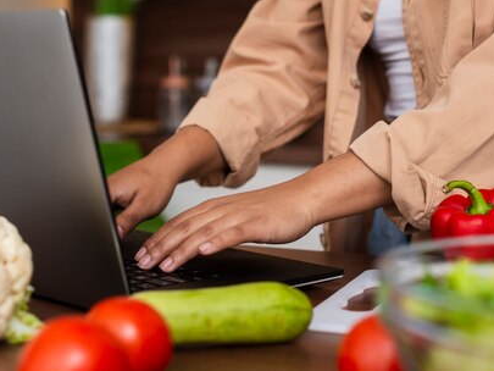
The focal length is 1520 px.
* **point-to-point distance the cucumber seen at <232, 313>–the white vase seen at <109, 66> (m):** 2.26
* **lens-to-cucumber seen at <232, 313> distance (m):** 1.20
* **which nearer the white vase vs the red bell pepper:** red bell pepper
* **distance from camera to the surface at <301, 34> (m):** 1.98
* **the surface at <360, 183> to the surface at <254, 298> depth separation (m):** 0.32
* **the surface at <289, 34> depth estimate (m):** 1.98
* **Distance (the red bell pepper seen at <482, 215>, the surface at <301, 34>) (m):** 0.59
